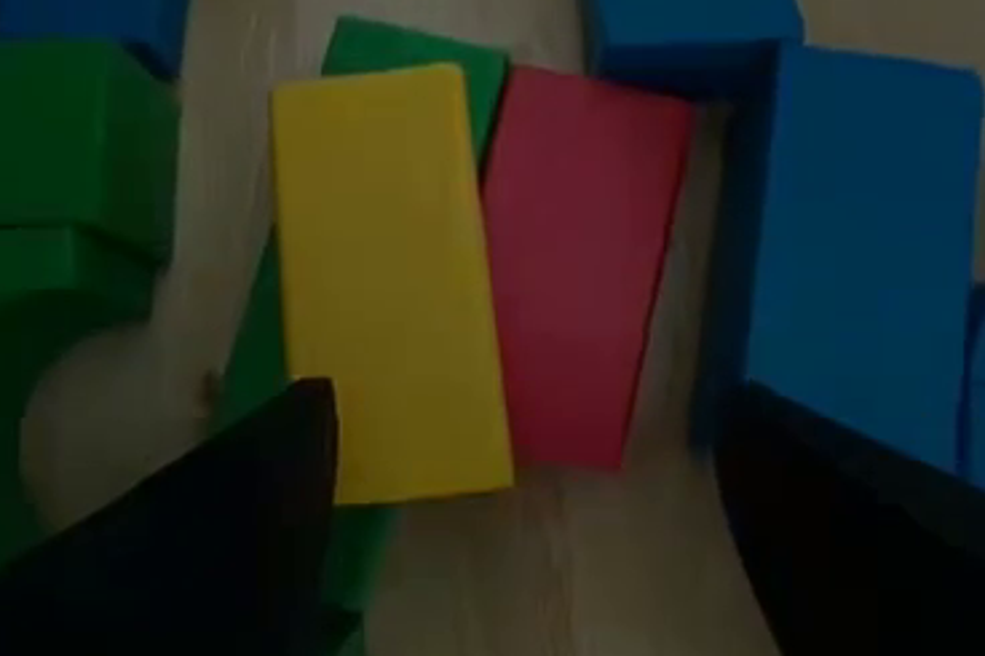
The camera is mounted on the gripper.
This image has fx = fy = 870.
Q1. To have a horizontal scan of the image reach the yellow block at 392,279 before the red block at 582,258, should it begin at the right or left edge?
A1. left

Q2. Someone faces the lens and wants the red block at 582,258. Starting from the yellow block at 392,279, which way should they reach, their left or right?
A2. left

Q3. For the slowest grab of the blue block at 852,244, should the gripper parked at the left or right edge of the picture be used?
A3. left

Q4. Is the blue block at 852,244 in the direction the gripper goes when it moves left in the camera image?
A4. no

